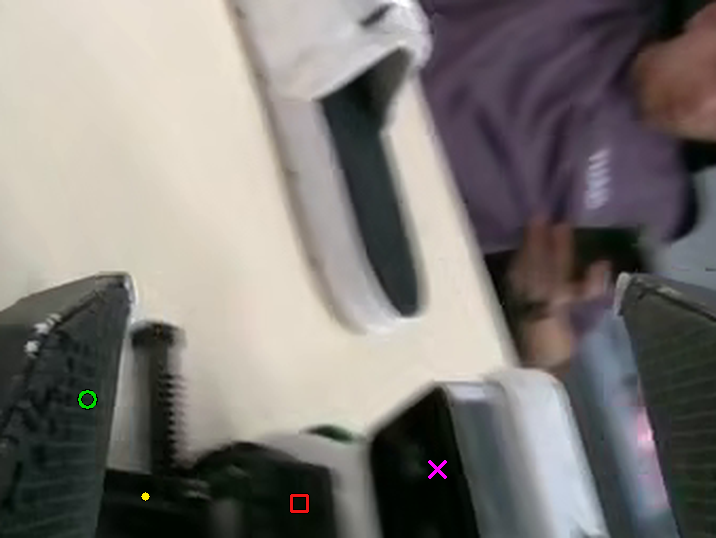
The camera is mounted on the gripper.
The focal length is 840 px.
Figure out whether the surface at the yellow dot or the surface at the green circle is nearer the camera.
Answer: surface at the green circle
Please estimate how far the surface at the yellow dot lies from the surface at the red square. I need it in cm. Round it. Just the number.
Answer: 4
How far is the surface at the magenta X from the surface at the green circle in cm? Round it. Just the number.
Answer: 11
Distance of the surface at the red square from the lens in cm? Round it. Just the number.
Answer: 19
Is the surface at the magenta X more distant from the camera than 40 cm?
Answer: no
